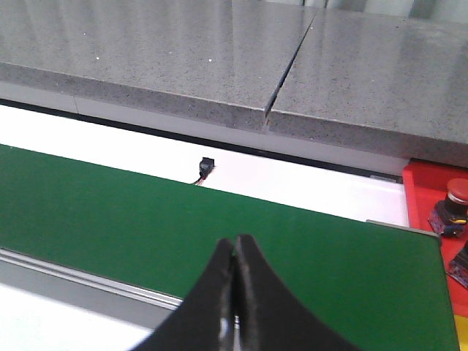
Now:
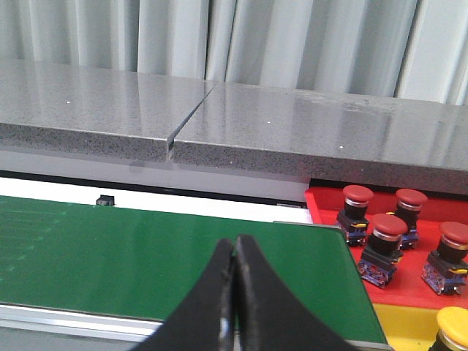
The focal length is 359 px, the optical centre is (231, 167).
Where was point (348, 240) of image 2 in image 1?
[443, 232]
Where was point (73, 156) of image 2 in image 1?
[178, 116]
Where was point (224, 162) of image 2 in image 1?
[320, 135]
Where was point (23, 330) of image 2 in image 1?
[158, 306]
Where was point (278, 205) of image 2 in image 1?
[372, 176]
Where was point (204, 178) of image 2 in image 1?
[298, 145]
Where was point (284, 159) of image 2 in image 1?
[385, 136]
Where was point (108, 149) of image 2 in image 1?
[209, 114]
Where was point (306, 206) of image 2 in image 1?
[401, 181]
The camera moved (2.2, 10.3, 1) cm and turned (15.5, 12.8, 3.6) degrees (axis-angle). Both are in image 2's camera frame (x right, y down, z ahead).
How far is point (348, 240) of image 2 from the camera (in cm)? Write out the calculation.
Same point in image 1: (443, 232)
Lens distortion: small
Corrected for the turn = (443, 232) rotated by (-15.5, -12.8, -3.6) degrees = (364, 316)
Disparity in y = 316 - 240 = 76 px
Pixels from centre = 316 - 167 = 149 px
Depth = (focal length × move down - pixels from centre × move ahead) / disparity = (359 × 10.3 - 149 × 1) / 76 = (3697.7 - 149) / 76 = 3548.7 / 76 = 46.7 cm
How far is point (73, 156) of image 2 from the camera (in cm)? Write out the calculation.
Same point in image 1: (178, 116)
Lens distortion: small
Corrected for the turn = (178, 116) rotated by (-15.5, -12.8, -3.6) degrees = (91, 220)
Disparity in y = 220 - 156 = 64 px
Pixels from centre = 220 - 167 = 53 px
Depth = (focal length × move down - pixels from centre × move ahead) / disparity = (359 × 10.3 - 53 × 1) / 64 = (3697.7 - 53) / 64 = 3644.7 / 64 = 56.9 cm
